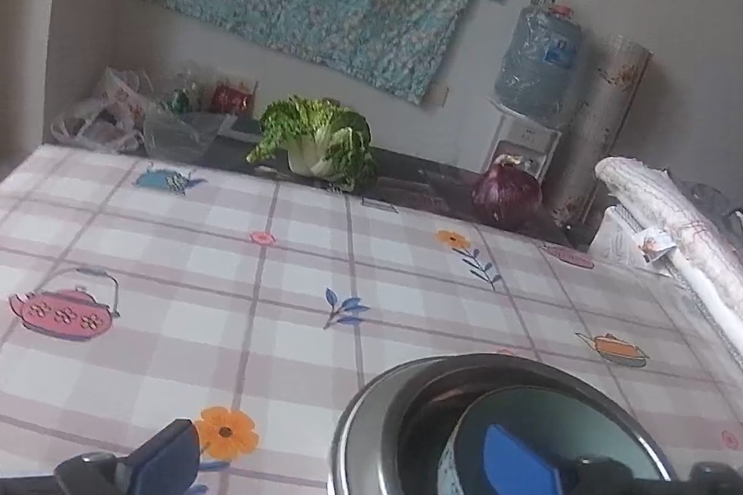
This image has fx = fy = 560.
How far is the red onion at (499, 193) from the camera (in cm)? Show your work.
Physical size ≈ 9.3 cm
Edge pixels: (476, 182), (536, 211)
Apparent size = √((536 - 476)² + (211 - 182)²) = 67 px
Distance = focal length × physical size / apparent size = 560 × 9.3 / 67 = 77.7 cm
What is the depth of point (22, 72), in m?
1.397
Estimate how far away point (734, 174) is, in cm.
212.8
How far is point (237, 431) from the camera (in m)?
0.293
